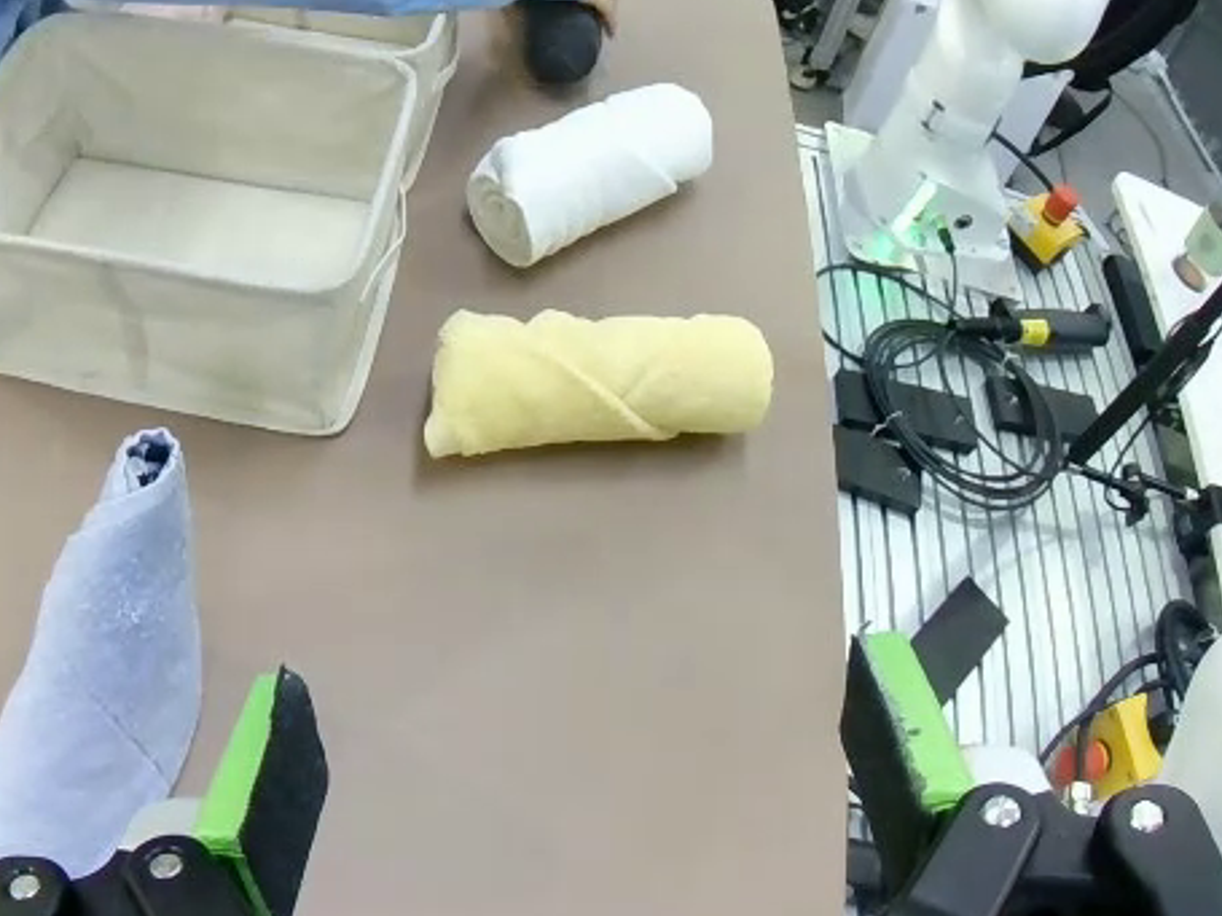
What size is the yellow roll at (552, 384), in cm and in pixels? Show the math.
Real span: about 21.6 cm
Edge pixels: (433, 384), (772, 384)
Apparent span = 772 - 433 = 339 px
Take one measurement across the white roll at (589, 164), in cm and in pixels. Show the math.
Real span: about 8.5 cm
Edge pixels: (566, 117), (616, 218)
Apparent span = sqrt((616 - 566)^2 + (218 - 117)^2) = 113 px
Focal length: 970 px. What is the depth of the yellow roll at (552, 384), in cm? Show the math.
Distance = focal length * real span / apparent span = 970 * 21.6 / 339 = 61.8 cm
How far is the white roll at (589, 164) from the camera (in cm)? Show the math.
Distance = focal length * real span / apparent span = 970 * 8.5 / 113 = 73.0 cm
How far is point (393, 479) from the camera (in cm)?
59.8
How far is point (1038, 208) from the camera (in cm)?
105.1
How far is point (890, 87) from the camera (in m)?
2.24
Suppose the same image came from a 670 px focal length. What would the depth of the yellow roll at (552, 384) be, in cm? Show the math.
Distance = focal length * real span / apparent span = 670 * 21.6 / 339 = 42.7 cm
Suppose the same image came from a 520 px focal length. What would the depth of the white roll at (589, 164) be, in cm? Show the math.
Distance = focal length * real span / apparent span = 520 * 8.5 / 113 = 39.1 cm
